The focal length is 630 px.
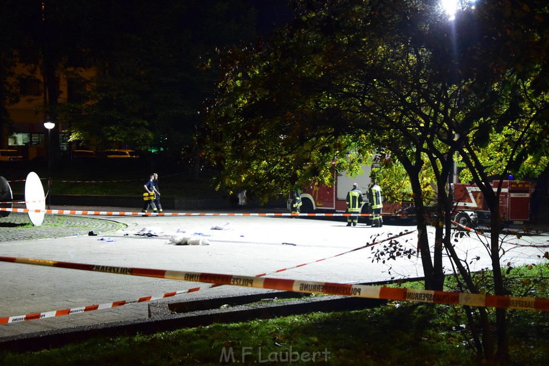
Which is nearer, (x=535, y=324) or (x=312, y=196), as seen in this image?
(x=535, y=324)

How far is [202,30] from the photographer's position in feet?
122

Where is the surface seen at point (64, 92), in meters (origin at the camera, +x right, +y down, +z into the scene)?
(-20.28, -8.76, 61.25)

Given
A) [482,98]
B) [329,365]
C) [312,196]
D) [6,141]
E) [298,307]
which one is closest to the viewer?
[329,365]

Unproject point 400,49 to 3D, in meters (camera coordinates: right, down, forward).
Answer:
(1.27, -1.34, 6.39)

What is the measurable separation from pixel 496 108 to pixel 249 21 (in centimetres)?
3314

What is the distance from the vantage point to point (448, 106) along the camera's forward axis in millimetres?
5960

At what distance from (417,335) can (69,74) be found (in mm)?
32294

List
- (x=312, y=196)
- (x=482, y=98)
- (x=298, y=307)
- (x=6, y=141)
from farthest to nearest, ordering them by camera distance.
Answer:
(x=6, y=141), (x=312, y=196), (x=298, y=307), (x=482, y=98)

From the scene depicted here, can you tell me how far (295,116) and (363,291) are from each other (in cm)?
196

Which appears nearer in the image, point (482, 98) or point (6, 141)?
point (482, 98)

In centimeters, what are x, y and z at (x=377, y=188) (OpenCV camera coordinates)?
(356, 18, 2201)

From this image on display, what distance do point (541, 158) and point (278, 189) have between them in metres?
3.93

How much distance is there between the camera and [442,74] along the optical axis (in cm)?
558

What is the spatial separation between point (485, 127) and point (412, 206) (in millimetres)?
1440

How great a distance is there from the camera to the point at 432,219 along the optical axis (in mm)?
5625

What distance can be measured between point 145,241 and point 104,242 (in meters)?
1.00

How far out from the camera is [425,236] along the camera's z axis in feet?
23.7

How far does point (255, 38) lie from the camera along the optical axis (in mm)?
7199

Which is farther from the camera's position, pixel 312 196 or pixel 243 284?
pixel 312 196

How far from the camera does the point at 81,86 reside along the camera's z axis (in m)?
39.0

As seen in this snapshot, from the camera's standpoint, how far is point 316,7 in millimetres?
6772

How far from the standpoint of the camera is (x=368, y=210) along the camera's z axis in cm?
2445
